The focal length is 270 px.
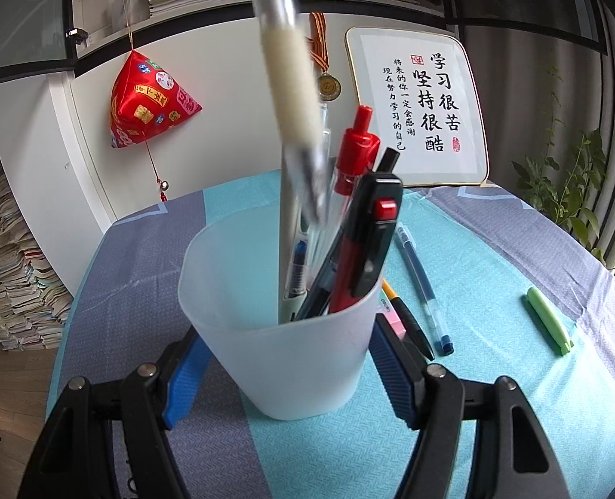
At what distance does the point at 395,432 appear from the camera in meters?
0.111

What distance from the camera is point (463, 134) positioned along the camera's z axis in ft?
0.979

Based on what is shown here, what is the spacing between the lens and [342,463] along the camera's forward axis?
0.331ft

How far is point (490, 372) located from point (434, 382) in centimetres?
10.4

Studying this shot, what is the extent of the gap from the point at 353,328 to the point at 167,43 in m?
0.606

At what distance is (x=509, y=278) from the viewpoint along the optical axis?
183 millimetres

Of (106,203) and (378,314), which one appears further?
(106,203)

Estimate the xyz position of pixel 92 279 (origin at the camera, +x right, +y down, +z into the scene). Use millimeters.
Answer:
(-249, 35, 230)

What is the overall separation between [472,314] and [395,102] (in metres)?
0.272

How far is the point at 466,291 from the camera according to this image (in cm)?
18.2

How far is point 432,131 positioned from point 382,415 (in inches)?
13.06

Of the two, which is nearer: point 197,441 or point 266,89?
point 197,441

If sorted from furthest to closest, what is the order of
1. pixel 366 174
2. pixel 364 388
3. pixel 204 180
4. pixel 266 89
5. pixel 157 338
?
1. pixel 204 180
2. pixel 266 89
3. pixel 157 338
4. pixel 364 388
5. pixel 366 174

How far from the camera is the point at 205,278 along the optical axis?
10.7 centimetres

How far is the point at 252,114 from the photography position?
51.9 centimetres

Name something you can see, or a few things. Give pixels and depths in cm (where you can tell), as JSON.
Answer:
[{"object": "clear gel pen", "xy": [289, 98]}, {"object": "cup", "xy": [281, 335], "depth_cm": 6.9}, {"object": "red pen", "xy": [354, 163], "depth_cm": 8.0}]

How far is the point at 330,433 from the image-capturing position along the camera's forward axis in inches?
4.56

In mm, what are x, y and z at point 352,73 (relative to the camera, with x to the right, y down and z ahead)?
(62, -231, 288)
